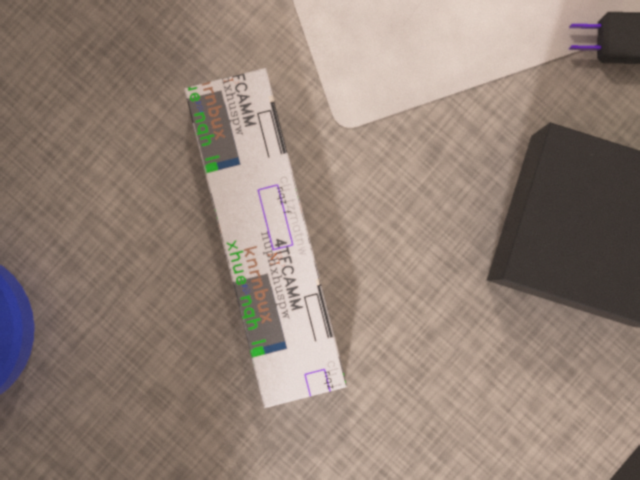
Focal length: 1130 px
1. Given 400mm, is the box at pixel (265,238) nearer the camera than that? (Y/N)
N
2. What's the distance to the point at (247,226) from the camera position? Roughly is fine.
626mm
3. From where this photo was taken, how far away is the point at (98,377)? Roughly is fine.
661mm
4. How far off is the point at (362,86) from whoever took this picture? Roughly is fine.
668mm
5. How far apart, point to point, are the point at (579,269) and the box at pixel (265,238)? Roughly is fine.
171mm
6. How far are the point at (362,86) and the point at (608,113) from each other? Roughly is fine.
146mm
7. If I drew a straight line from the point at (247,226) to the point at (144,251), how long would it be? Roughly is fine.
75mm
